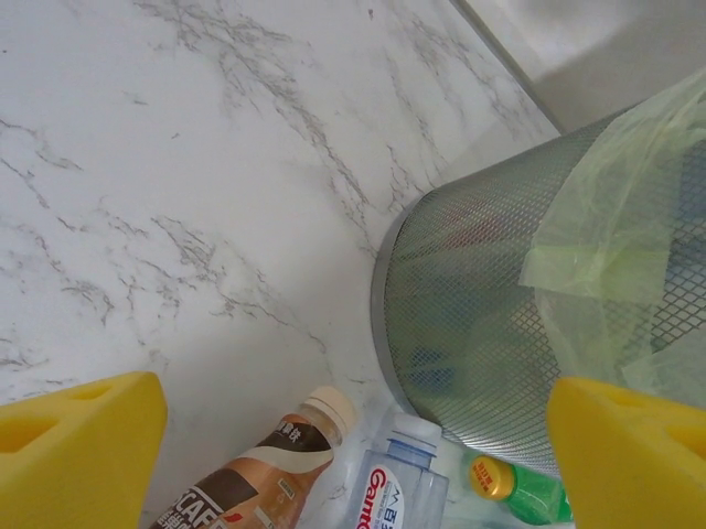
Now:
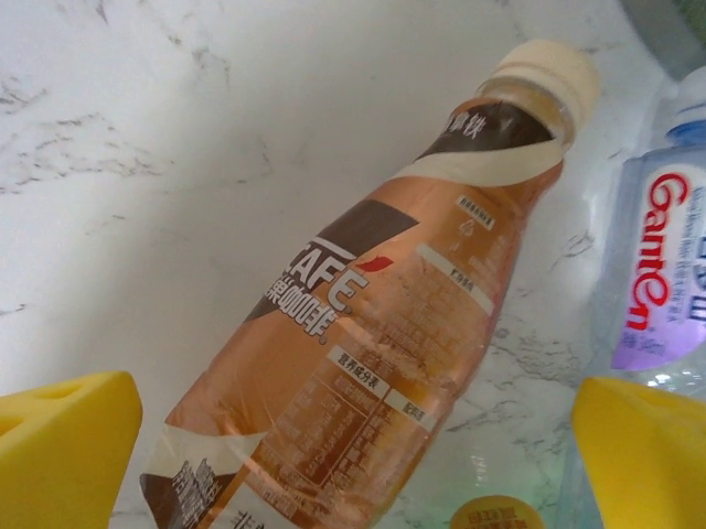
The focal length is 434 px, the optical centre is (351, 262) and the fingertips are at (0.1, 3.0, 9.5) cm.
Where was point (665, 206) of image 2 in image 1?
[375, 486]
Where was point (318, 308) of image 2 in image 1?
out of view
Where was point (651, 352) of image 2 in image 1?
out of view
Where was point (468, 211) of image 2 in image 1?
[283, 488]
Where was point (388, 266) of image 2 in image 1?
[240, 519]
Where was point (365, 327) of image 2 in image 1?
out of view
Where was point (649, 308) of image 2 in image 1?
out of view
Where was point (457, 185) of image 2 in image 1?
[280, 471]
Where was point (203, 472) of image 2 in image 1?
out of view
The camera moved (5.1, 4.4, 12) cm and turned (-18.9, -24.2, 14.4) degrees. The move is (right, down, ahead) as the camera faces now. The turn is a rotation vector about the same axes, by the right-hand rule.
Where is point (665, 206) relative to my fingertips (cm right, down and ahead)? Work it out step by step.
Match in image 1: (375, 486)
Lens distortion: small
Without the rotation = (375, 486) rotated by (18.9, 24.2, -14.4) degrees = (603, 307)
Shift in y = 307 − 206 = 101 px
Pixels from centre = 307 − 262 = 45 px
Depth = (focal length × move down − pixels from centre × move ahead) ÷ shift = (434 × 4.4 − 45 × 12) ÷ 101 = (1909.6 − 540) ÷ 101 = 1369.6 ÷ 101 = 13.6 cm
Right of the camera ≈ 10.0 cm
Down from the camera ≈ -1.8 cm
From the fingertips = (right, down, depth) − fingertips = (10.0, -1.8, 13.6) − (0.1, 3.0, 9.5) = (9.9, -4.8, 4.1) cm
Between the fingers? no
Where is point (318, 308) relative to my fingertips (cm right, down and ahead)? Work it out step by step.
Match in image 1: out of view, so can't triangulate
Depth by eye ≈ 9.7 cm
Right of the camera = (x − centre x) × depth ÷ focal length = (318 − 351) × 9.7 ÷ 434 = -0.7 cm
Down from the camera = (y − centre y) × depth ÷ focal length = (308 − 262) × 9.7 ÷ 434 = 1.0 cm
From the fingertips = (right, down, depth) − fingertips = (-0.7, 1.0, 9.7) − (0.1, 3.0, 9.5) = (-0.8, -2.0, 0.2) cm
Between the fingers? maybe
